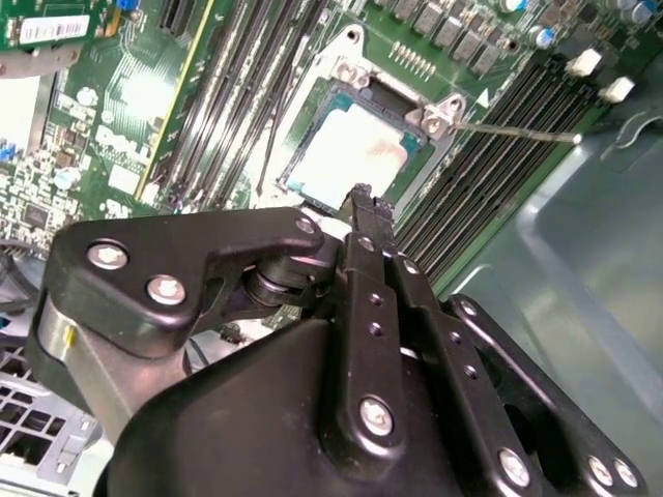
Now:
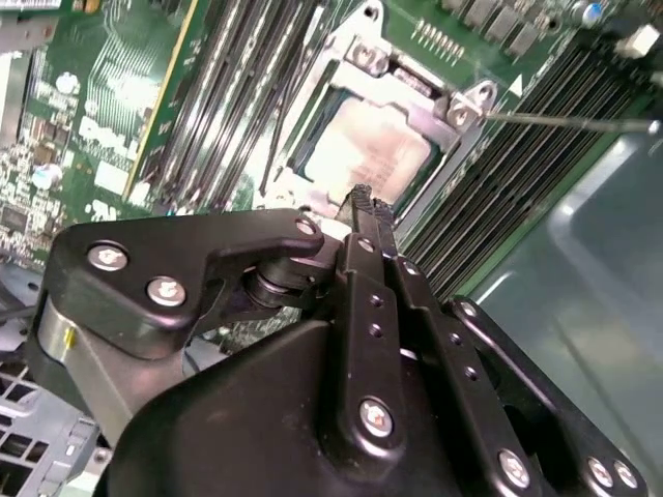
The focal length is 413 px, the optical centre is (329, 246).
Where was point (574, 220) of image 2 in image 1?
[538, 218]
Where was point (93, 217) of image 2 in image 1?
[107, 215]
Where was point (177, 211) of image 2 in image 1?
[183, 210]
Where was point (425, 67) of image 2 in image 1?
[401, 83]
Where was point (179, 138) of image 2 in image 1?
[185, 144]
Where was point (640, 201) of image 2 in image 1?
[591, 200]
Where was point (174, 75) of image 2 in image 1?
[182, 89]
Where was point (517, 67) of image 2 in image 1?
[483, 82]
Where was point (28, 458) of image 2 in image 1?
[48, 432]
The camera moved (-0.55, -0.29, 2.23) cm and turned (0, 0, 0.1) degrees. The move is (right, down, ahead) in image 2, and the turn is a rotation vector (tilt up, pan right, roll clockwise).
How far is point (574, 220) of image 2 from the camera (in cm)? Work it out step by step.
Match in image 1: (538, 218)
Lens distortion: small
With the camera's turn undone = (538, 218) rotated by (0, 0, -0.1) degrees = (538, 218)
Shift in x = 538 - 574 = -36 px
Pixels from centre = 538 - 329 = 209 px
Depth = (focal length * move right - pixels from centre * move ahead) / shift = (413 * (-0.55) - 209 * 2.23) / (-36) = (-227.15 - 466.07) / (-36) = -693.22 / (-36) = 19.3 cm
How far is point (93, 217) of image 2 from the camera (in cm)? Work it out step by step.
Match in image 1: (107, 215)
Lens distortion: small
With the camera's turn undone = (107, 215) rotated by (0, 0, -0.1) degrees = (107, 215)
Shift in x = 107 - 93 = 14 px
Pixels from centre = 107 - 329 = -222 px
Depth = (focal length * move right - pixels from centre * move ahead) / shift = (413 * (-0.55) - (-222) * 2.23) / 14 = (-227.15 - (-495.06)) / 14 = 267.91 / 14 = 19.1 cm
